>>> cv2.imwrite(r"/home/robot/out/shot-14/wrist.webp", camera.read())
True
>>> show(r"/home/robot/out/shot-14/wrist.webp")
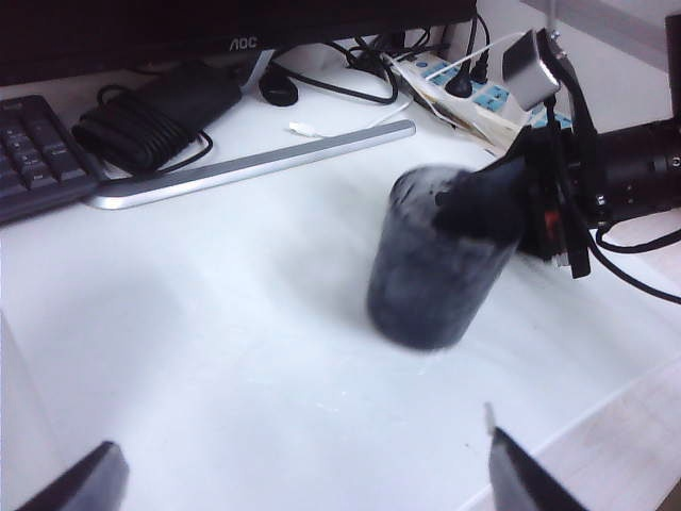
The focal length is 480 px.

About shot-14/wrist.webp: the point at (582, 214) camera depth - 29.7 cm
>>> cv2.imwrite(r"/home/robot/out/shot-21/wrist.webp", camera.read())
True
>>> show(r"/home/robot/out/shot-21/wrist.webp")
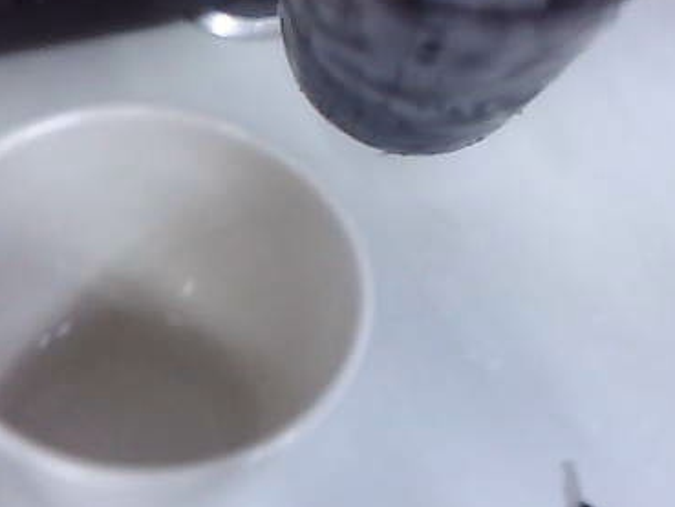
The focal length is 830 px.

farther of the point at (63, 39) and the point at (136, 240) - The point at (63, 39)
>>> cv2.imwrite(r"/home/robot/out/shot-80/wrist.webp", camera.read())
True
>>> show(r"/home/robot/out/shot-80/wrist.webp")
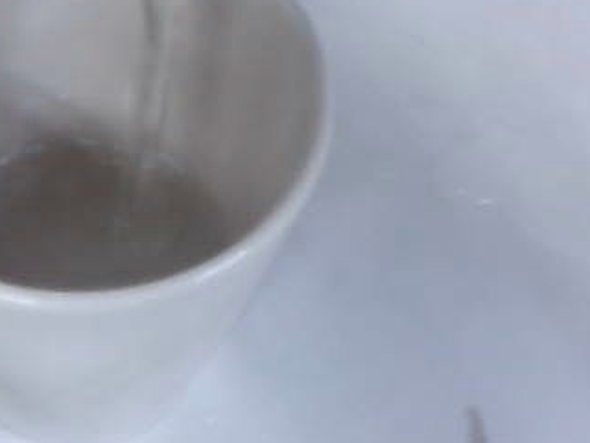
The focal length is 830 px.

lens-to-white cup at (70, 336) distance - 12.9 cm
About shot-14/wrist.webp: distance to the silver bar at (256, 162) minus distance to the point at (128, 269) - 9.7 cm
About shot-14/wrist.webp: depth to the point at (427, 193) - 27.6 cm
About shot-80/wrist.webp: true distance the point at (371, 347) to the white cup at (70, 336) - 14.2 cm
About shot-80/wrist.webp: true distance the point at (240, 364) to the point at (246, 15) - 11.9 cm
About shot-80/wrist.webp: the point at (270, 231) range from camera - 12.9 cm
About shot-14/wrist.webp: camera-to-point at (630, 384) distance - 32.2 cm
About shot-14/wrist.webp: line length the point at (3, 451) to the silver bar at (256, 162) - 27.1 cm
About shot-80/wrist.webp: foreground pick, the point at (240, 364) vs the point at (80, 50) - The point at (80, 50)
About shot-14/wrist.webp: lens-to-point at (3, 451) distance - 23.2 cm
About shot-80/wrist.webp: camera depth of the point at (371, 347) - 25.7 cm
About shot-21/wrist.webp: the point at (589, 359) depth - 32.3 cm
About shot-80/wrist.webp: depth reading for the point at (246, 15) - 15.8 cm
